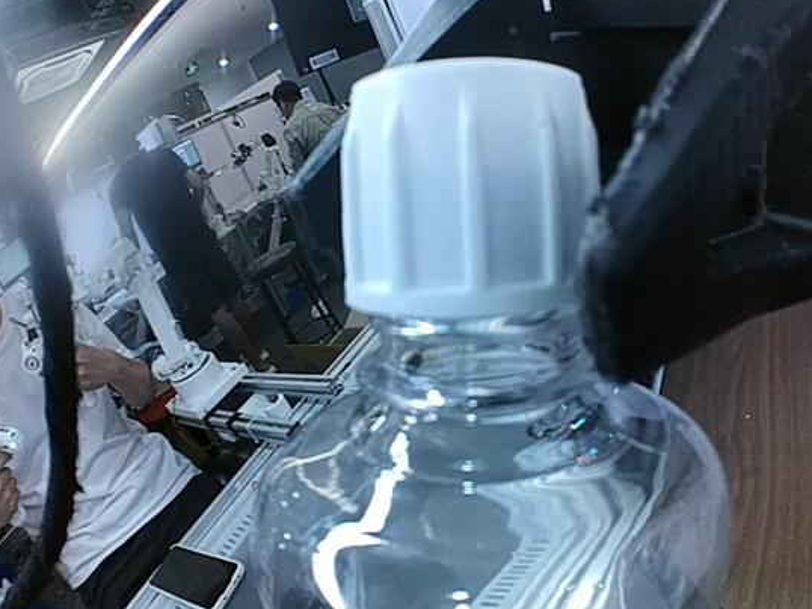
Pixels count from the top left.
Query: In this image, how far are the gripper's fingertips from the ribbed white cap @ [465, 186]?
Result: Roughly 0.075 m
